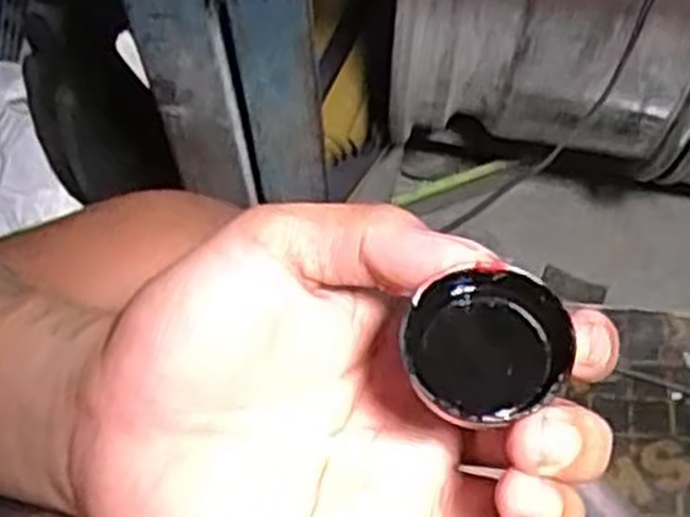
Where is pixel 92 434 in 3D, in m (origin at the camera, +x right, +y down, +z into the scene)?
(-0.067, 0.047, 0.247)

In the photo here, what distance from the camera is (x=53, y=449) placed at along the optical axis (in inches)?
10.24

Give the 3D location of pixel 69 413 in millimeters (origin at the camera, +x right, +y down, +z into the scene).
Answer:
(-75, 42, 256)

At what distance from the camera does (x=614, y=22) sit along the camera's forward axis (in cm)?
62.1

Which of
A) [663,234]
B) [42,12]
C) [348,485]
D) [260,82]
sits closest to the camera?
[348,485]

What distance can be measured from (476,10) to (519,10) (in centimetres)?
3.5

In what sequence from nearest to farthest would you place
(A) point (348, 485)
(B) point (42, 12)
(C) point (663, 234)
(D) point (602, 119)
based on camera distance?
1. (A) point (348, 485)
2. (D) point (602, 119)
3. (B) point (42, 12)
4. (C) point (663, 234)

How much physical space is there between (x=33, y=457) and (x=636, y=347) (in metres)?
0.612

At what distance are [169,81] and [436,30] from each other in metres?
0.246

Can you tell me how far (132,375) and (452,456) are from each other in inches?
3.38

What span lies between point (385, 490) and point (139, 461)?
2.49 inches

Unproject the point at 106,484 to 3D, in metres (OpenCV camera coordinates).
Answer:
(-0.062, 0.059, 0.242)

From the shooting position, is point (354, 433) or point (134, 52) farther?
point (134, 52)

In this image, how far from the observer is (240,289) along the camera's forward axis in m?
0.237

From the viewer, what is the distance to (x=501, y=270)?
217 millimetres

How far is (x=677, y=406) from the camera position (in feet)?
2.392

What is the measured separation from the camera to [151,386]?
23.7cm

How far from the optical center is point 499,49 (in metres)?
0.676

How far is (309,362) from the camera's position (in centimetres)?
24.6

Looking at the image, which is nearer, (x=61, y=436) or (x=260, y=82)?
(x=61, y=436)

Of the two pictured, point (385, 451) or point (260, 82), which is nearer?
point (385, 451)

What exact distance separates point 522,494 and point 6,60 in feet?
2.643

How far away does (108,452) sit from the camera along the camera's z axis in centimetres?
24.1
